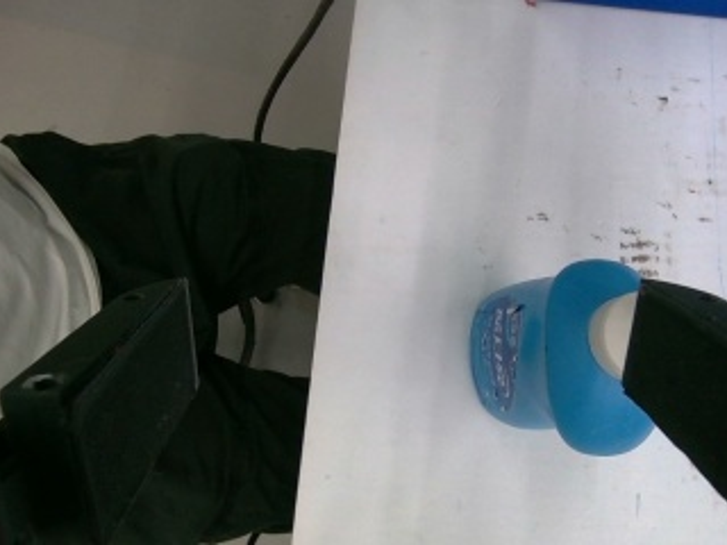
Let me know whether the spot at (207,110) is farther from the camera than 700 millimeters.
Yes
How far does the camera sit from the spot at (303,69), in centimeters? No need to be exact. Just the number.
111
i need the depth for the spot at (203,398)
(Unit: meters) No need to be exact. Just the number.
0.47
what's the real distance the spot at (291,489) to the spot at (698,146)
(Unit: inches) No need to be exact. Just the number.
18
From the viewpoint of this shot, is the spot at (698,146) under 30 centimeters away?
No
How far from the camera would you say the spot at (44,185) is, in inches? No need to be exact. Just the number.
18
